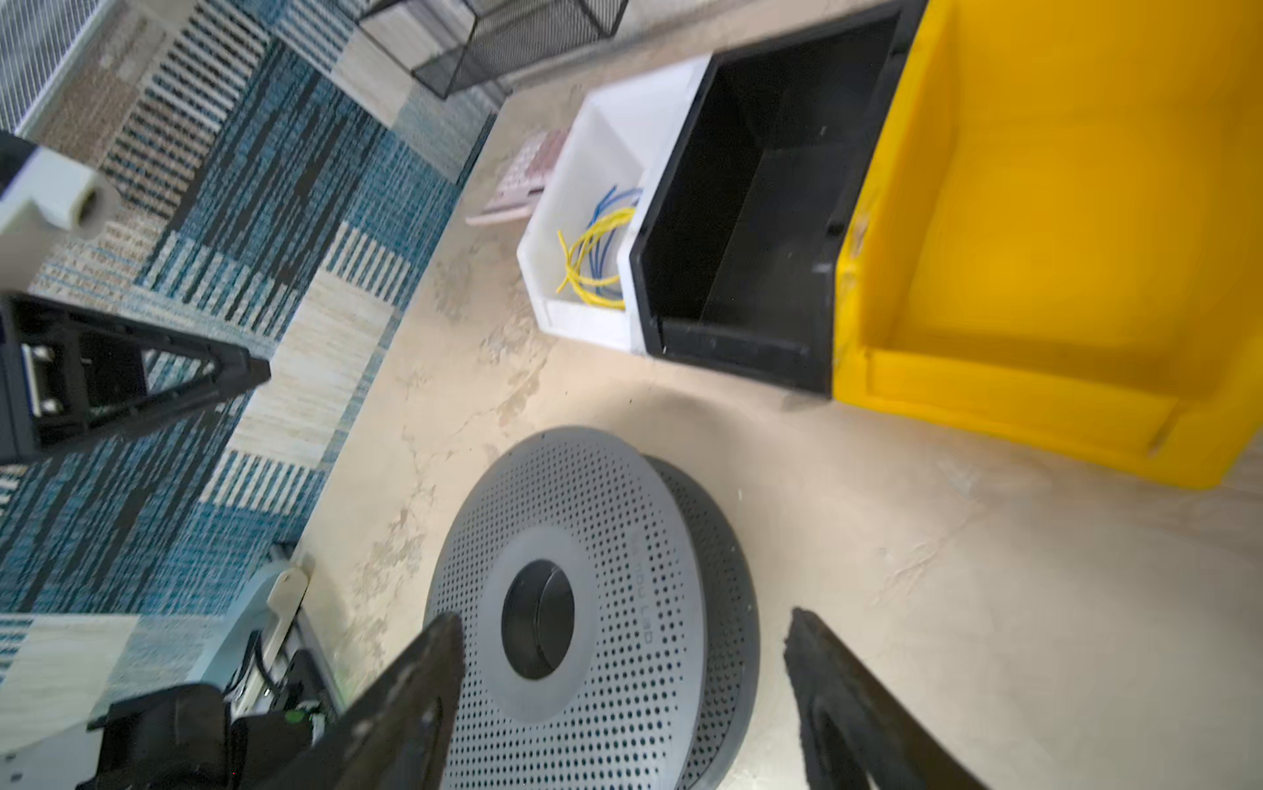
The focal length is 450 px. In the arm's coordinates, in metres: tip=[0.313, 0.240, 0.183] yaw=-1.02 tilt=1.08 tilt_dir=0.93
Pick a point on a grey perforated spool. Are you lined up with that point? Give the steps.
Grey perforated spool: pixel (572, 503)
Going straight down, the gripper lands at: (819, 643)
Error right in the picture ≈ -0.102 m
Error up in the picture ≈ 0.066 m
Picture right, in the arm's axes = (cos(yaw), sin(yaw)) = (cos(-1.02), sin(-1.02)) = (0.523, -0.852)
Picture up, in the arm's axes = (-sin(yaw), cos(yaw)) = (0.852, 0.523)
Move = error right * picture right + error up * picture up = -0.102 * (0.523, -0.852) + 0.066 * (0.852, 0.523) = (0.003, 0.121) m
Target = tip + move = (0.313, 0.240) + (0.003, 0.121) = (0.316, 0.361) m
Distance to move = sqrt(0.003^2 + 0.121^2) = 0.121 m
Lined up (within 0.02 m)? 0.121 >= 0.02, so no
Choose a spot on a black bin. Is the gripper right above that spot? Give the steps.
Black bin: pixel (739, 242)
Going straight down, the gripper lands at: (819, 643)
Error right in the picture ≈ -0.002 m
Error up in the picture ≈ 0.239 m
Picture right, in the arm's axes = (cos(yaw), sin(yaw)) = (cos(-1.02), sin(-1.02)) = (0.523, -0.852)
Picture up, in the arm's axes = (-sin(yaw), cos(yaw)) = (0.852, 0.523)
Move = error right * picture right + error up * picture up = -0.002 * (0.523, -0.852) + 0.239 * (0.852, 0.523) = (0.203, 0.127) m
Target = tip + move = (0.313, 0.240) + (0.203, 0.127) = (0.516, 0.367) m
Distance to move = sqrt(0.203^2 + 0.127^2) = 0.239 m
Lined up (within 0.02 m)? 0.239 >= 0.02, so no
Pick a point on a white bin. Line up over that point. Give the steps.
White bin: pixel (625, 133)
Going straight down, the gripper lands at: (819, 643)
Error right in the picture ≈ -0.067 m
Error up in the picture ≈ 0.355 m
Picture right, in the arm's axes = (cos(yaw), sin(yaw)) = (cos(-1.02), sin(-1.02)) = (0.523, -0.852)
Picture up, in the arm's axes = (-sin(yaw), cos(yaw)) = (0.852, 0.523)
Move = error right * picture right + error up * picture up = -0.067 * (0.523, -0.852) + 0.355 * (0.852, 0.523) = (0.267, 0.243) m
Target = tip + move = (0.313, 0.240) + (0.267, 0.243) = (0.580, 0.483) m
Distance to move = sqrt(0.267^2 + 0.243^2) = 0.361 m
Lined up already (within 0.02 m)? 0.361 >= 0.02, so no
